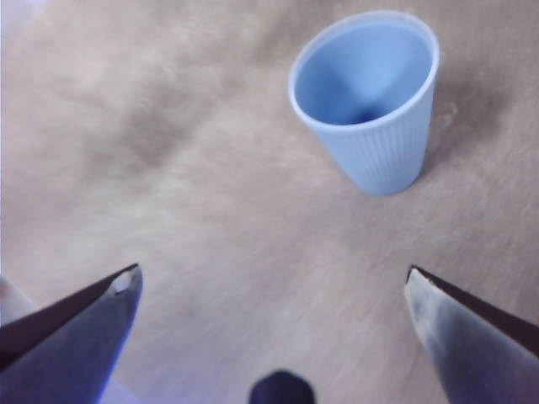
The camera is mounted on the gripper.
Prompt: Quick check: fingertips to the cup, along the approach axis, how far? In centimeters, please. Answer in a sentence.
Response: Ignoring sideways offset, the cup is ahead of the fingertips along the gripper's pointing direction by 15.5 cm.

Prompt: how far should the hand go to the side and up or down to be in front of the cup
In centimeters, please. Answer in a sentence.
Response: Before approaching the cup, the arm must first move 5.9 cm right and 5.7 cm up.

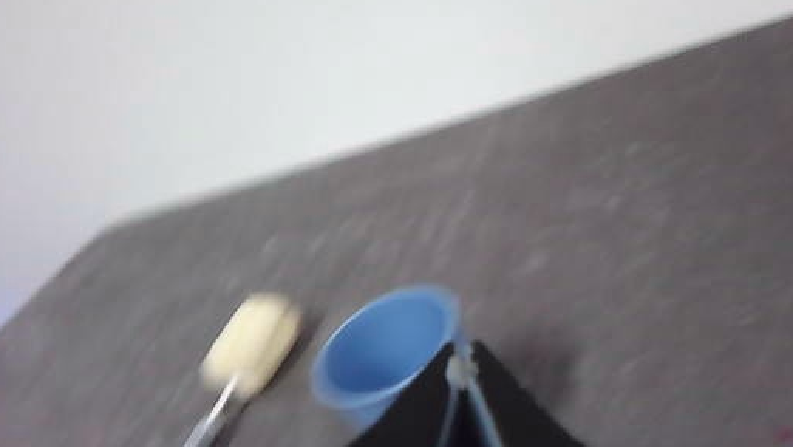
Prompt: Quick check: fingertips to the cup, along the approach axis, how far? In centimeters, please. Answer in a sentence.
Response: Ignoring sideways offset, the cup is ahead of the fingertips along the gripper's pointing direction by 23.9 cm.

